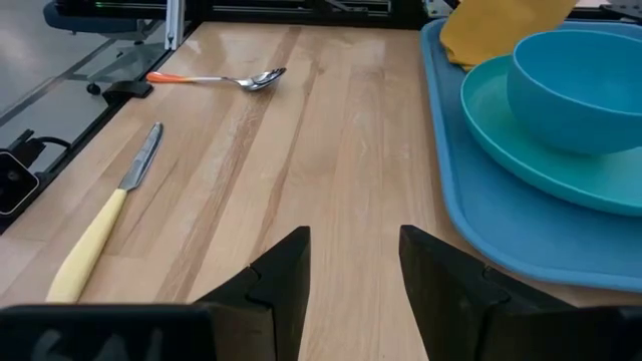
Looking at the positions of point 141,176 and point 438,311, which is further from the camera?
point 141,176

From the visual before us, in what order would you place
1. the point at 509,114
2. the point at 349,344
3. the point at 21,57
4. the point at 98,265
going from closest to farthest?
the point at 349,344
the point at 98,265
the point at 509,114
the point at 21,57

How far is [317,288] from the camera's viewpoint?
241 mm

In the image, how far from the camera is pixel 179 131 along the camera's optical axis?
1.210 ft

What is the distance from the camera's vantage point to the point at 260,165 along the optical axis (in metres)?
0.33

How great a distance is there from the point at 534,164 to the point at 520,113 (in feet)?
0.17

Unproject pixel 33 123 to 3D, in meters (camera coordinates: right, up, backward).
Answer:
(-1.583, 0.324, -1.760)

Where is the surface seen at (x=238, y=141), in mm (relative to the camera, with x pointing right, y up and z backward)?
(-92, 45, -355)

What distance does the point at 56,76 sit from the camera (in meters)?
2.10

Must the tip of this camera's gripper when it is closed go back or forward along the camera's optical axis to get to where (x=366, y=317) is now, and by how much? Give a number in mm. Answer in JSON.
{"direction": "forward", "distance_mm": 117}

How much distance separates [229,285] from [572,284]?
24.9 centimetres

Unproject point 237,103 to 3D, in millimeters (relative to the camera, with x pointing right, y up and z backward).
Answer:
(-106, 98, -404)

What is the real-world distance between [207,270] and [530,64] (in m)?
0.37

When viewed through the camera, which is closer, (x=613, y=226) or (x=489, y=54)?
(x=613, y=226)

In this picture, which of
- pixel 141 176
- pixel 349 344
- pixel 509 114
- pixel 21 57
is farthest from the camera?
pixel 21 57

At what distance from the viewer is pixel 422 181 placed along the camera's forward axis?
312 millimetres

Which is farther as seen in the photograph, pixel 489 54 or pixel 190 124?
pixel 489 54

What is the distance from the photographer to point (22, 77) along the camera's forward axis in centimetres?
209.7

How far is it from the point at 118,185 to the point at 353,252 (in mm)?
236

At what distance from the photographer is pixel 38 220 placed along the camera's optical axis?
0.29 m

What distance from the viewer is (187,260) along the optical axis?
258 millimetres

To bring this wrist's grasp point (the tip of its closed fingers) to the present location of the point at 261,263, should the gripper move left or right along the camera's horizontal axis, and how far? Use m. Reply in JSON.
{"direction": "left", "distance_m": 0.025}

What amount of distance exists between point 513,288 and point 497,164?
0.29 m

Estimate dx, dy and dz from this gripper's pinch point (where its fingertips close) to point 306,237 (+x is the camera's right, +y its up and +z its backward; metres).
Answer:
(-0.015, 0.003, 0.015)

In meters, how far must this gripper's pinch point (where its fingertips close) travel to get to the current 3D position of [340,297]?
0.14

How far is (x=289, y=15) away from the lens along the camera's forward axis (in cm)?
55.8

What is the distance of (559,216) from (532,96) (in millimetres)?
106
